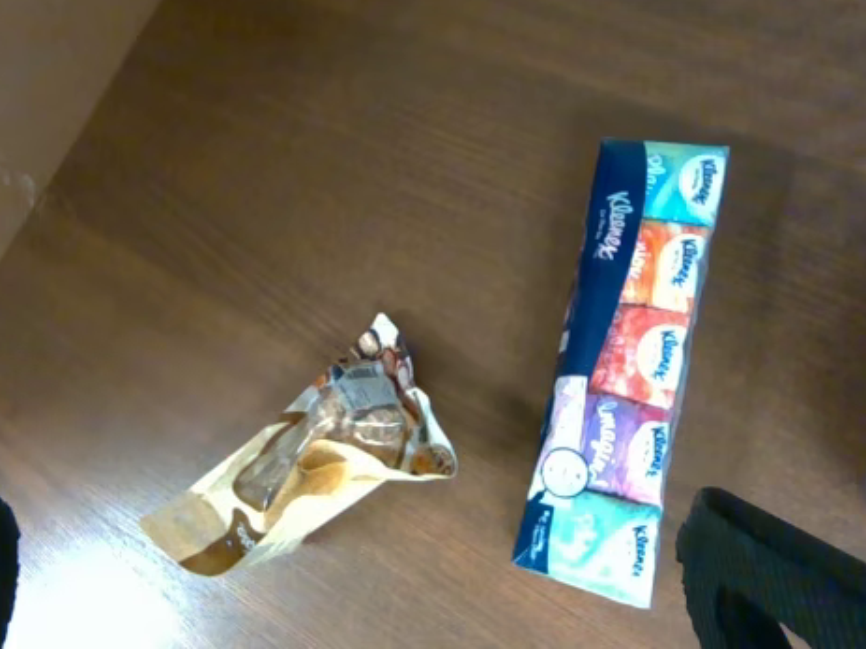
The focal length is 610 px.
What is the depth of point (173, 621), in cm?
44.1
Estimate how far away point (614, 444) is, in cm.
33.2
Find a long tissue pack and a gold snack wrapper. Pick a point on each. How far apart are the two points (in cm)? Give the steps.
Long tissue pack: pixel (586, 545), depth ≈ 32.4 cm
Gold snack wrapper: pixel (358, 436), depth ≈ 38.3 cm
Difference in the image plane ≈ 13.3 cm
Depth difference = 38.3 - 32.4 = 5.9 cm
Distance = sqrt(difference in the image plane^2 + depth difference^2) = sqrt(13.3^2 + 5.9^2) = 14.5 cm
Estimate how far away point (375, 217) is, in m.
0.47
